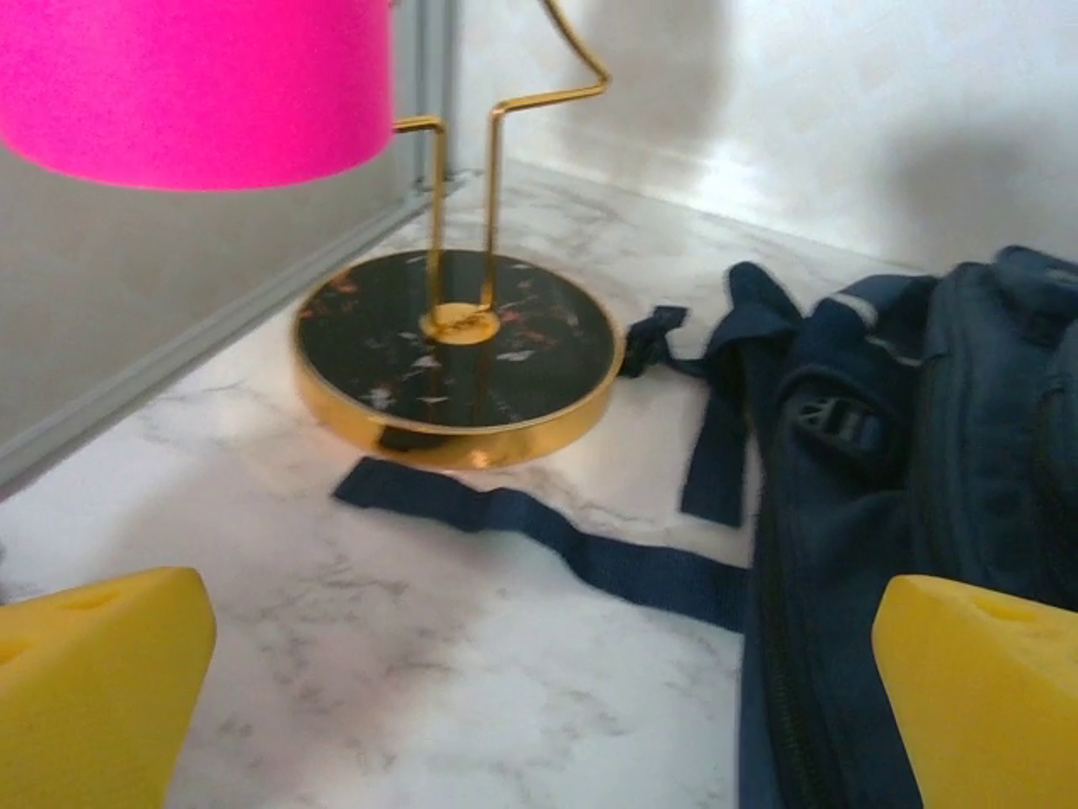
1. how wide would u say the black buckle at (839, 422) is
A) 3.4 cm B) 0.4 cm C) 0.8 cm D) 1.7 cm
A)
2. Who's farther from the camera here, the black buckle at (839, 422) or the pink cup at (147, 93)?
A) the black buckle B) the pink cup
A)
